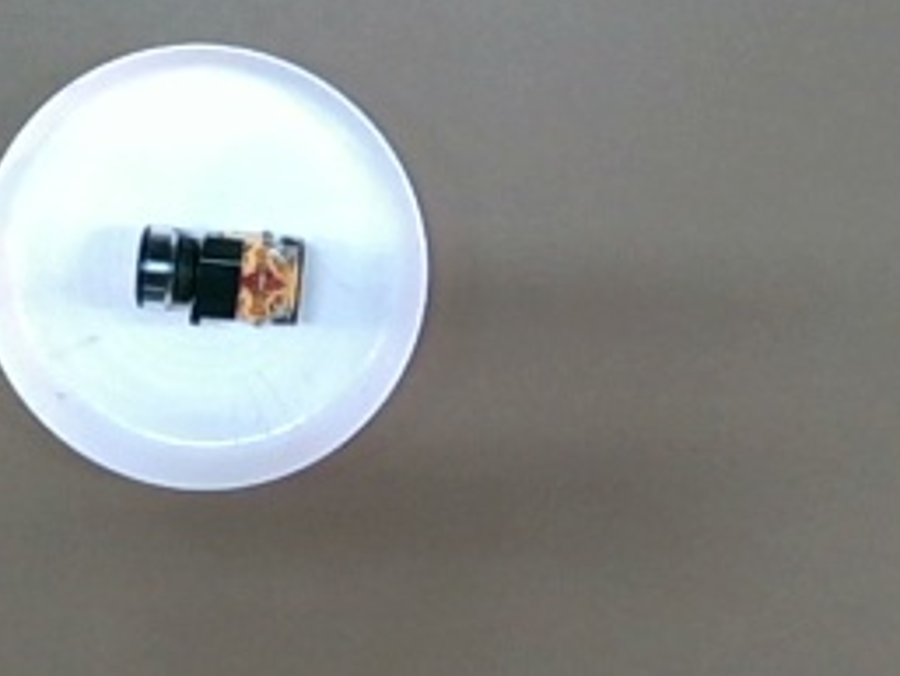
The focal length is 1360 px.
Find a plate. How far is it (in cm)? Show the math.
Position in the image: (204, 138)
Opposite edges: (201, 47), (201, 488)
Span in the image = 488 - 47 = 441 px
True span ~ 18.5 cm
Depth = focal length * true span / span in the image = 1360 * 18.5 / 441 = 57.1 cm
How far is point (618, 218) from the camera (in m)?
0.57
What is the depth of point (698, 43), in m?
0.56
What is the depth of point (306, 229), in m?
0.57
